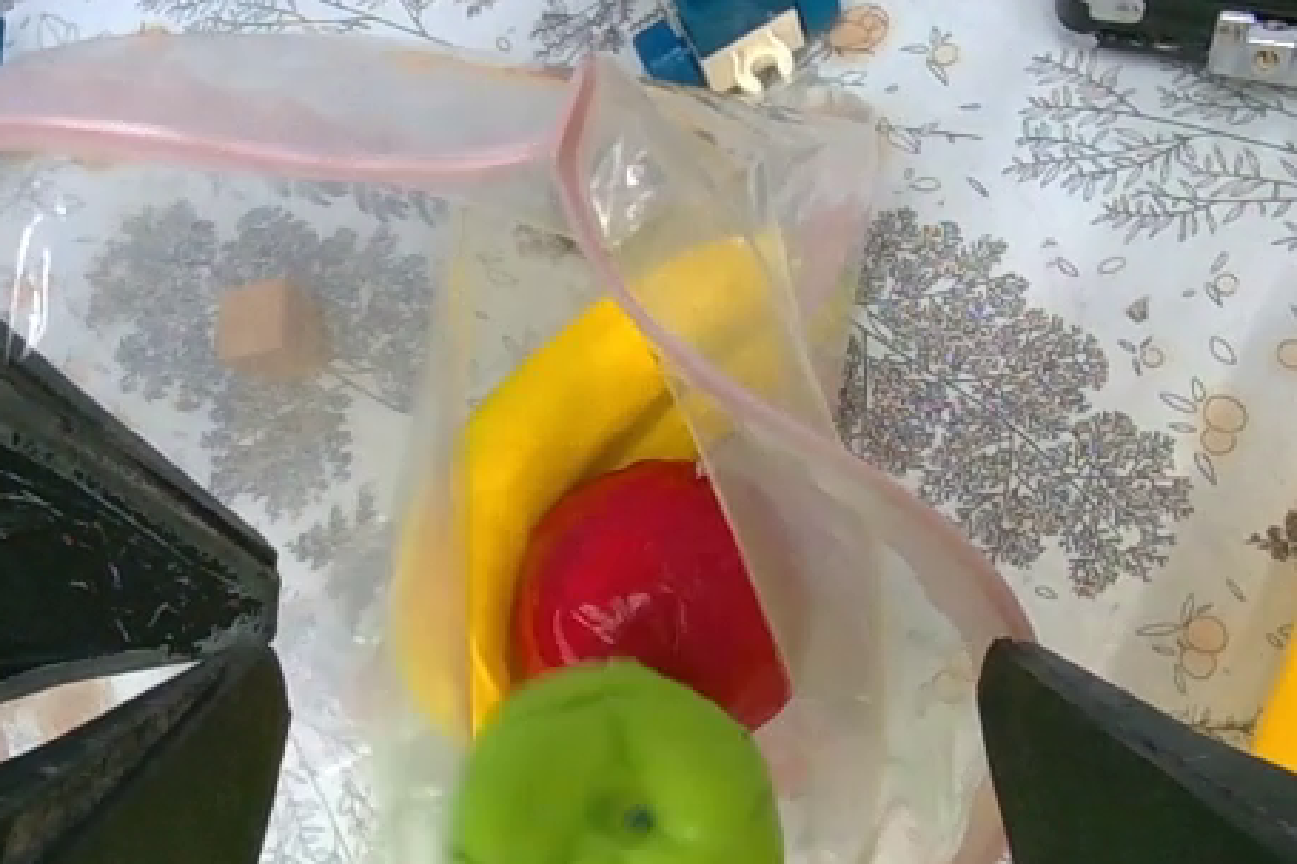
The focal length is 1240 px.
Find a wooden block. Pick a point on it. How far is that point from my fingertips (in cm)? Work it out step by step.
Where the fingertips would meet: at (629, 673), depth ≈ 14.9 cm
Wooden block: at (266, 320), depth ≈ 39.5 cm
Ahead = object depth − fingertip depth = 39.5 − 14.9 = 24.6 cm
Right of the fingertips ≈ -11.8 cm
Down from the fingertips ≈ -8.3 cm
Total distance = √(ahead² + right² + down²) = √(24.6² + (-11.8)² + (-8.3)²) = 28.5 cm
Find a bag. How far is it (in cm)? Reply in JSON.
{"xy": [292, 235], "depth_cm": 43.3}
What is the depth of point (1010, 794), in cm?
14.0
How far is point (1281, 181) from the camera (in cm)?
33.9
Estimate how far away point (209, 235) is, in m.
0.443
